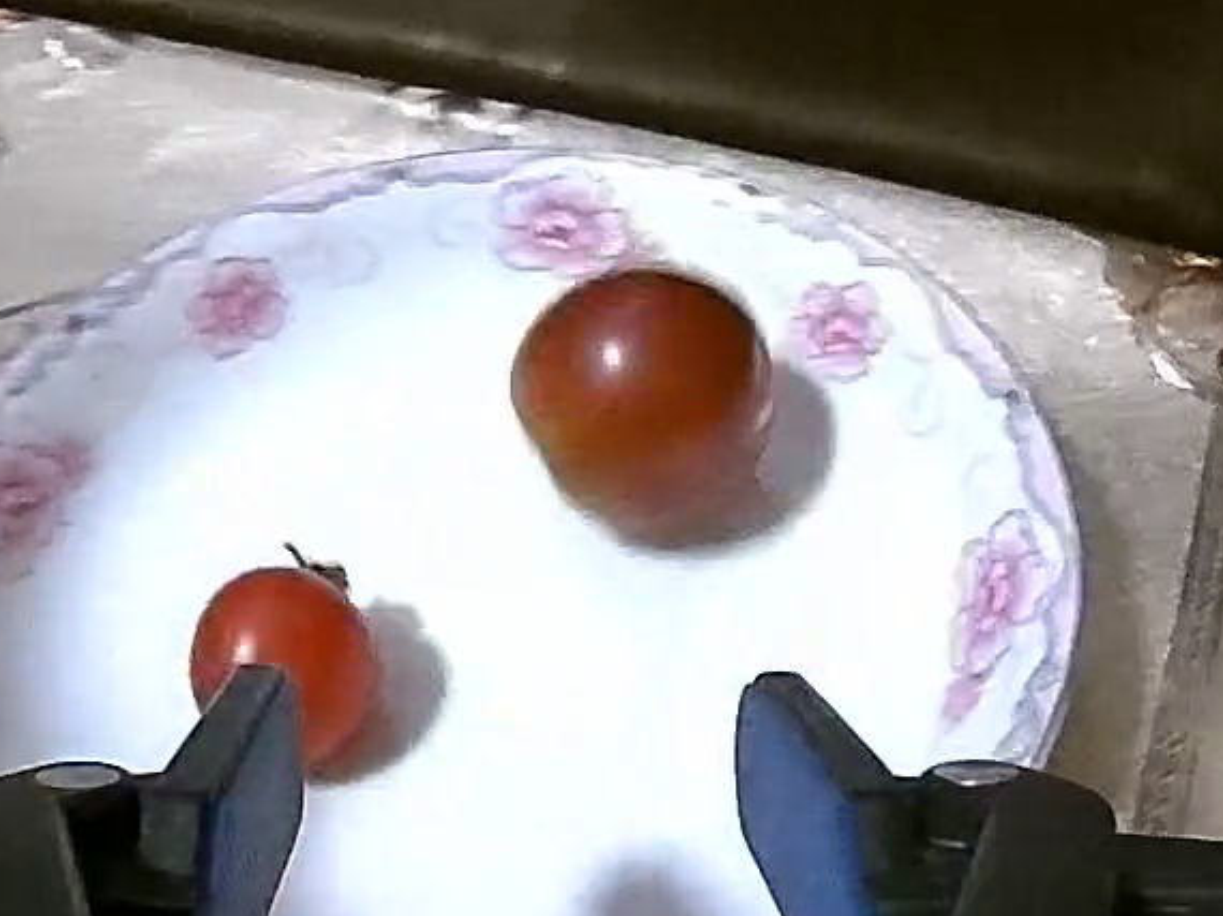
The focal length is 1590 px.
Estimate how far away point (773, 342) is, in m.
0.27
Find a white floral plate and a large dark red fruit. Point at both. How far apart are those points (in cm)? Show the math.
White floral plate: at (86, 400), depth: about 26.9 cm
Large dark red fruit: at (644, 387), depth: about 23.5 cm
Offset across the image: about 9.4 cm
Depth offset = 26.9 - 23.5 = 3.4 cm
Straight-line distance = sqrt(offset across the image^2 + depth offset^2) = sqrt(9.4^2 + 3.4^2) = 10.0 cm
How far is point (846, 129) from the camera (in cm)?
31.7
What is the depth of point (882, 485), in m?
0.25
